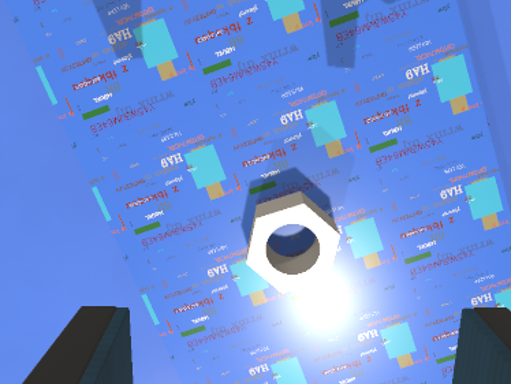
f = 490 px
left or right from the fingertips to the nut ... Right
fingertip approach distance the book ... 11 cm
the point at (385, 67) lateral displacement from the gripper axis ... 4 cm right
sideways and up-down end effector shift to the book ... 0 cm left / 4 cm up
nearest to gripper (the point at (163, 301) | the point at (133, 297)) ... The point at (163, 301)
